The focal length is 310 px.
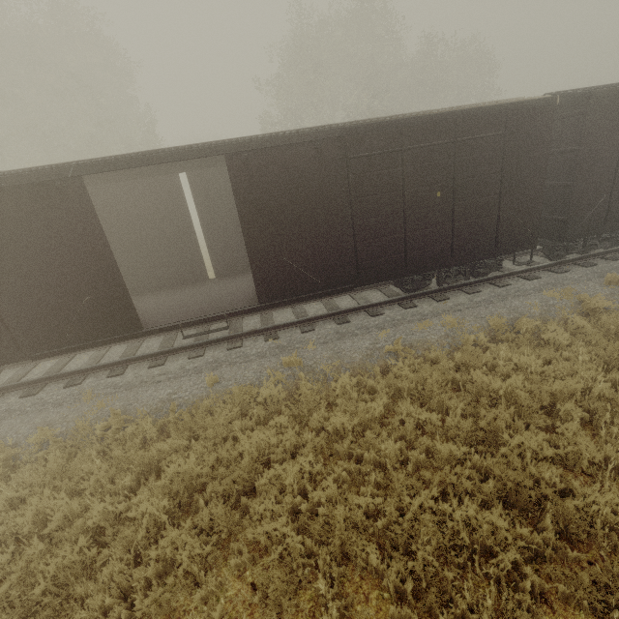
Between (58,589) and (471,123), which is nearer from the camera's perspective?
(58,589)

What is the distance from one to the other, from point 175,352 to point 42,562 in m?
5.04

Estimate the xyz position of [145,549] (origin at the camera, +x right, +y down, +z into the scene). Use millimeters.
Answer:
(-2371, 3476, 4477)

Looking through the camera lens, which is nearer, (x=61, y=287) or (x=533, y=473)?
(x=533, y=473)

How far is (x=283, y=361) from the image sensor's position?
7.45m

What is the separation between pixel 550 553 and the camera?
361 cm

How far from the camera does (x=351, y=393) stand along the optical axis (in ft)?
21.0

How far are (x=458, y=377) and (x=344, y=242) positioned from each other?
13.0ft

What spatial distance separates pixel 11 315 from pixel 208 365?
166 inches

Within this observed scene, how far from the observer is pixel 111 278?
6746 mm

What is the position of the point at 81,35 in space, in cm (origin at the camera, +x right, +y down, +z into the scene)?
(-1566, -1885, 2128)

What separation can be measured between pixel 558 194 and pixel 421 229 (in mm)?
4521

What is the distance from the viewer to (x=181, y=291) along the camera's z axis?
9766 millimetres

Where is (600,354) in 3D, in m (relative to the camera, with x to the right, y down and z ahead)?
(6.03, 0.93, 6.42)

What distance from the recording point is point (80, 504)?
520 centimetres

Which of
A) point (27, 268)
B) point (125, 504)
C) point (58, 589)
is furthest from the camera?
point (27, 268)

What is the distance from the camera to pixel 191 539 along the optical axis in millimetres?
4160

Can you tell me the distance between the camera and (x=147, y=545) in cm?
447

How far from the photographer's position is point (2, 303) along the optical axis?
651 cm

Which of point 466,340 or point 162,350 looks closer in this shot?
point 466,340

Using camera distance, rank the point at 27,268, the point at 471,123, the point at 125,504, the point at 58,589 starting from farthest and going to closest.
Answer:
the point at 471,123
the point at 27,268
the point at 125,504
the point at 58,589

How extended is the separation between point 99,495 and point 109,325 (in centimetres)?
353

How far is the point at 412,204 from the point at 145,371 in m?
7.96
